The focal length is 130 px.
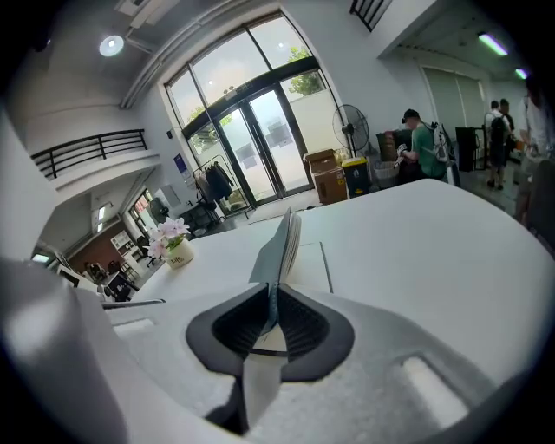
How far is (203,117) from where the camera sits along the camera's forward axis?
2.355 metres

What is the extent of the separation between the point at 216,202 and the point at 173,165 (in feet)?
5.095

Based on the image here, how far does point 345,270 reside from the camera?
202 millimetres

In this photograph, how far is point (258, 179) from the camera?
2933 mm

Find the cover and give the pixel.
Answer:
[284, 247]

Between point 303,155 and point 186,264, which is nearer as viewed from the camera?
point 186,264

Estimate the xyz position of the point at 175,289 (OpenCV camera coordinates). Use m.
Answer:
(-0.307, 0.219, 0.322)

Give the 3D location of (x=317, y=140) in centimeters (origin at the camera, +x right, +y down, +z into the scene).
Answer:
(86.1, -156.1, 230.6)

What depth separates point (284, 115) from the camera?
2197mm

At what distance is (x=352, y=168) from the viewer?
5.571 ft

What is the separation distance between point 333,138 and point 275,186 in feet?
5.236

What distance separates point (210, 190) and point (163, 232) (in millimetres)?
2604

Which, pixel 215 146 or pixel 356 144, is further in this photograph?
pixel 215 146

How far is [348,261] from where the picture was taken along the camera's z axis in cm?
21.5

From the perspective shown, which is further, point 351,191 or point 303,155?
point 303,155

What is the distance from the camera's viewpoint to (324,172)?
1.971 meters

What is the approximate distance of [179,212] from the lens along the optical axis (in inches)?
125.52

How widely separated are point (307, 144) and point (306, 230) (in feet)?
8.563
